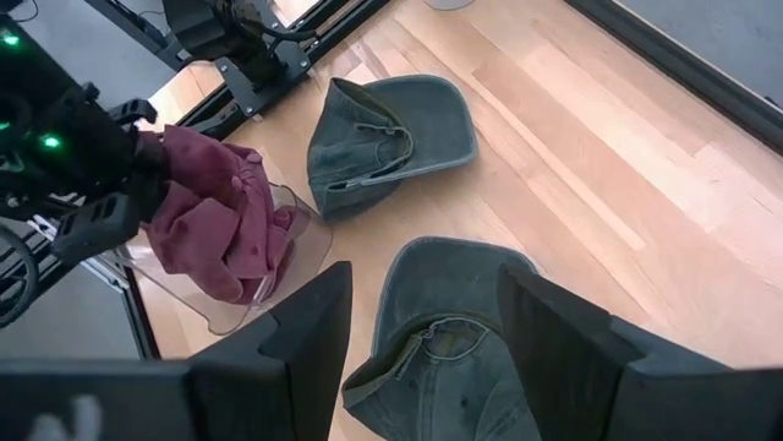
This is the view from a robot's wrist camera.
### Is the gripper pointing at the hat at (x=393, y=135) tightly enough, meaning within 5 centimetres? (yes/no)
yes

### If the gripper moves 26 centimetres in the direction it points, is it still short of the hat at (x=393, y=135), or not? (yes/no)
yes

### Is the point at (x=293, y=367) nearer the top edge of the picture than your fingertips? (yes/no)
no

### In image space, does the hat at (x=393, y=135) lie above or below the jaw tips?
above

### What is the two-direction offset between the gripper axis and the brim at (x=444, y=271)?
4.6 centimetres right, 14.1 centimetres down

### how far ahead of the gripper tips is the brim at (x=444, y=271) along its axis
27.7 centimetres

